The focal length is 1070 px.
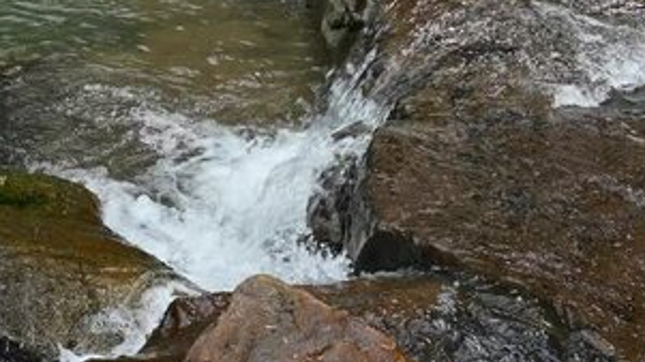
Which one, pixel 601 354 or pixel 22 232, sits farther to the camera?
pixel 22 232

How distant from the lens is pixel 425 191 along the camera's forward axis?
6476 mm

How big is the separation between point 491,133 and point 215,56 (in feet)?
12.0

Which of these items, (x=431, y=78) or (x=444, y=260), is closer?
(x=444, y=260)

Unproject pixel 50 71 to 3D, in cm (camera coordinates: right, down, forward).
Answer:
(-246, -99, 952)

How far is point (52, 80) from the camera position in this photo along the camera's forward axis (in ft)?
30.7

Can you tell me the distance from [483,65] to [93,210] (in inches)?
127

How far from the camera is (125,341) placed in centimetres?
568

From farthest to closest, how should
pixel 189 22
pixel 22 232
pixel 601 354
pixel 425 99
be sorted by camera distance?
pixel 189 22 → pixel 425 99 → pixel 22 232 → pixel 601 354

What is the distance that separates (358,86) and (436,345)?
424 cm

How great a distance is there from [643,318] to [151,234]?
3.45m

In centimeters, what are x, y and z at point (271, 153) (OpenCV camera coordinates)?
(-41, -22, 851)

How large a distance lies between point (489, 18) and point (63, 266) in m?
4.68

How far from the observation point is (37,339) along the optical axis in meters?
5.57

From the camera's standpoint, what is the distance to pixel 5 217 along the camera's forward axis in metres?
6.45

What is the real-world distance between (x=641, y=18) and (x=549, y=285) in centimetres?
468

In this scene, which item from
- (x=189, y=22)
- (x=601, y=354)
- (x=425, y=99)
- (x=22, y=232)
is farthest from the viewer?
(x=189, y=22)

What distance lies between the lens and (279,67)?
10.1 meters

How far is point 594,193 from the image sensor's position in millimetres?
6545

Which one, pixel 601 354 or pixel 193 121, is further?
pixel 193 121

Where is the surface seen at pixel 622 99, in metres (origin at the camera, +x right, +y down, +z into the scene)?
(2.16, -0.59, 7.98)

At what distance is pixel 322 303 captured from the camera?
194 inches

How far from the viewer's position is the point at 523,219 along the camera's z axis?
6221 millimetres
